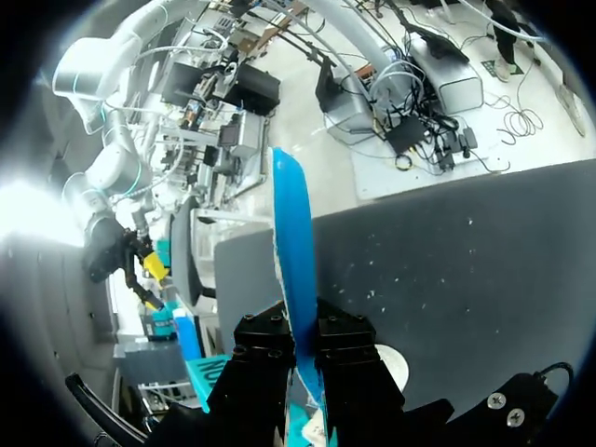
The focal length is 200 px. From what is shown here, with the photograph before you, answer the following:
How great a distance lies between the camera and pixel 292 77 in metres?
1.624

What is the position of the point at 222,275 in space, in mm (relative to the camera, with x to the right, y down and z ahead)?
(-255, 141, 562)

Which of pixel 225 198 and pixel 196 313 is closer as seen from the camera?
pixel 196 313

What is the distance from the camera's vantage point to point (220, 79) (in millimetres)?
1491

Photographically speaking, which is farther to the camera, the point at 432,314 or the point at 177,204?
the point at 177,204

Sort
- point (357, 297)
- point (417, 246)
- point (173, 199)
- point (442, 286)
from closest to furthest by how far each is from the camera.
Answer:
point (442, 286) < point (417, 246) < point (357, 297) < point (173, 199)

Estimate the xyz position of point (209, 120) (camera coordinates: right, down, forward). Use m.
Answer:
(-2.001, -2.319, 3.361)

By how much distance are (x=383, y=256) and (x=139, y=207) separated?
1.354 metres

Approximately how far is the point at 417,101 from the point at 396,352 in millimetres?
961

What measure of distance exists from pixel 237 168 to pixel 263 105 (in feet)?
2.497

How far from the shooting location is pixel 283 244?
0.246 ft

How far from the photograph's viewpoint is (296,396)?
297 mm

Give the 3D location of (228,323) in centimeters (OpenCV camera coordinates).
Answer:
(-23.4, 29.0, 52.8)

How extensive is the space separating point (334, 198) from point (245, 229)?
108.0cm

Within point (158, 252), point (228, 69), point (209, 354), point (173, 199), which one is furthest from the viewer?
point (173, 199)

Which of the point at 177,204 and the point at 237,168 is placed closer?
the point at 237,168

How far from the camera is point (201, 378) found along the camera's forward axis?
1.195ft

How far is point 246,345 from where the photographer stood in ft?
0.229

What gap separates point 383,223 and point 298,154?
1.379 metres

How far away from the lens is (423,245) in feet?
0.588

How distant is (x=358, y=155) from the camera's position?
976 millimetres

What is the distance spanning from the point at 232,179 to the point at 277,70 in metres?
1.547

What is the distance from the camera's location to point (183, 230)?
1.164 metres
